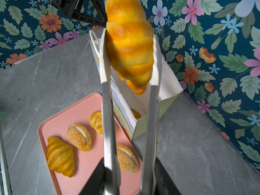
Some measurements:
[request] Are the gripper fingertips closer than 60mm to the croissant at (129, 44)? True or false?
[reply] False
